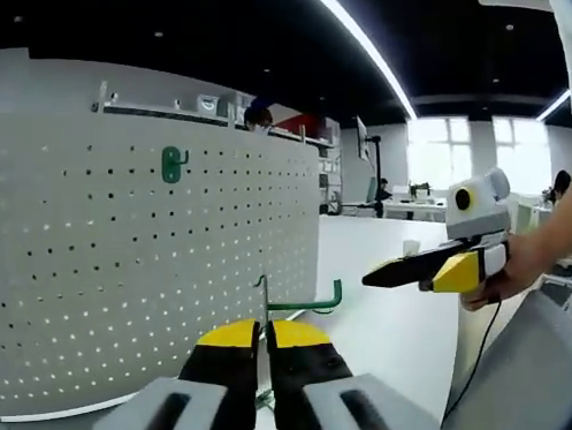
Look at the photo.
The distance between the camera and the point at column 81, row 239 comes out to 183 millimetres.
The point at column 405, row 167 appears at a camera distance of 5051 millimetres.
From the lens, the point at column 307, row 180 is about 504 millimetres away.
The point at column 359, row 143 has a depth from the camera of 2010 millimetres.
